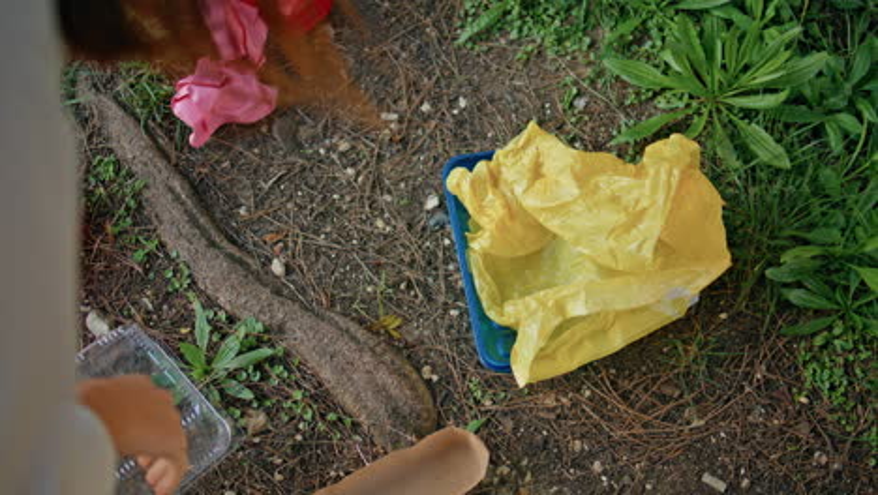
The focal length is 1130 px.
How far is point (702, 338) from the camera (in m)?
1.612
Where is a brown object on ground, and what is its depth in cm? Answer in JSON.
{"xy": [267, 300], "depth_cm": 162.8}
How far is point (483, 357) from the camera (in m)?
1.580
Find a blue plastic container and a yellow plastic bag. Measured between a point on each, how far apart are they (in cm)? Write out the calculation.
Blue plastic container: pixel (479, 319), depth: about 160.0 cm
Yellow plastic bag: pixel (588, 246), depth: about 153.4 cm
Difference across the image: about 17.9 cm
Depth difference = 160.0 - 153.4 = 6.6 cm
Distance = sqrt(difference across the image^2 + depth difference^2) = sqrt(17.9^2 + 6.6^2) = 19.1 cm
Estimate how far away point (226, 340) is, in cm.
161.2
